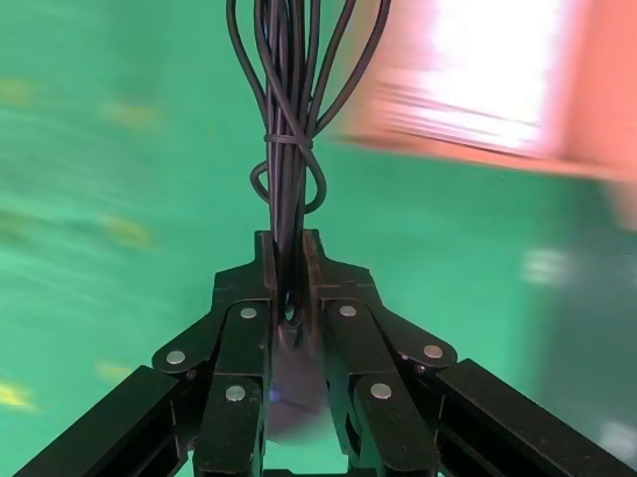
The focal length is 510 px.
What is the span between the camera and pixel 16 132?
0.224 meters

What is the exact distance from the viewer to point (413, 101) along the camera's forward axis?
348mm

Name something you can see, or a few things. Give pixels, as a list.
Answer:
- mouse (297,383)

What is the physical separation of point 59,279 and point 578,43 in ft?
1.177

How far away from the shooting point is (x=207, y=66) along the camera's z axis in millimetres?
270

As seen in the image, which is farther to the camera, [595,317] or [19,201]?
[595,317]

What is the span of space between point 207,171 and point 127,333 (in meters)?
0.101

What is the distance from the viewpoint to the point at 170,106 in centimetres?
26.3

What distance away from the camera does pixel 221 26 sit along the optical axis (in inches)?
10.62

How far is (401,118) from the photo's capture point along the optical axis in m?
0.345

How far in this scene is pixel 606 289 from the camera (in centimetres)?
44.6

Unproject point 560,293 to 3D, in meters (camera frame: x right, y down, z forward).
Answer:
(0.193, 0.045, 0.435)

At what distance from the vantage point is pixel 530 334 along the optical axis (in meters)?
0.438

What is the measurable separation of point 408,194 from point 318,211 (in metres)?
0.073

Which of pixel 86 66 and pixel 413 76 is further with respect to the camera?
pixel 413 76

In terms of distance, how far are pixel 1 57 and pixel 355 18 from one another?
19.9 centimetres

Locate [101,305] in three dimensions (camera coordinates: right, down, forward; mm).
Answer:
(-117, 36, 261)

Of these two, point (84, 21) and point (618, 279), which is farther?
point (618, 279)
